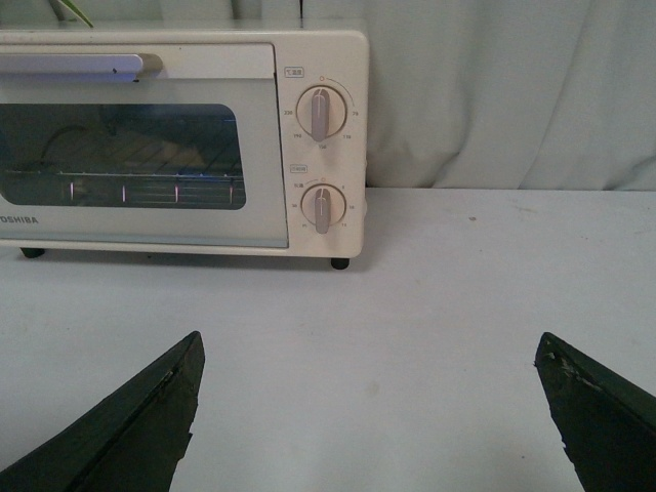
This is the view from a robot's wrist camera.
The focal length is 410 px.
From the viewpoint of this photo, the pale curtain at [513, 92] is 467 mm away.
The pale curtain at [513, 92] and pixel [174, 391] are 502 mm apart.
Of pixel [174, 391] and pixel [78, 346], the one nearer the lens is pixel [174, 391].
The depth of pixel [16, 298] is 361 mm.
The distance between the lens and pixel [195, 477] is 224 mm.
Seen from the camera, pixel [299, 276] lies at a depth of 384 mm.
Pixel [411, 298] appears at a camera distance of 356 mm.
The distance between the lens and pixel [544, 368] is 96 mm.
